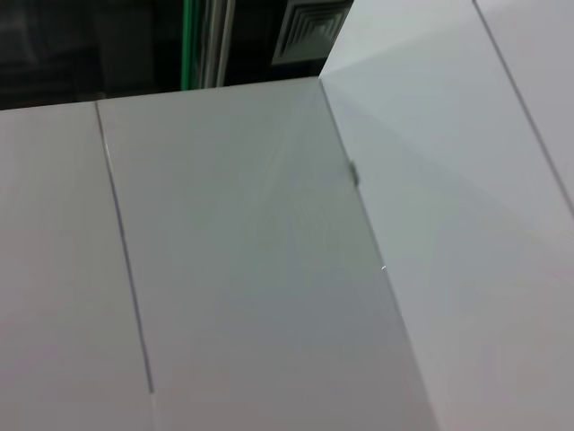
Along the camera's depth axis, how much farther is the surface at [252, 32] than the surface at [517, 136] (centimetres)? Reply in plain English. The surface at [252, 32] is farther from the camera than the surface at [517, 136] by 277 cm.
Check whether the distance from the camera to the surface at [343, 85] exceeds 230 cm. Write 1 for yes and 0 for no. 0
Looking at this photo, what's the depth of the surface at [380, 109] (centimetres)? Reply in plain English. Seen from the camera, the surface at [380, 109] lies at a depth of 87 cm.
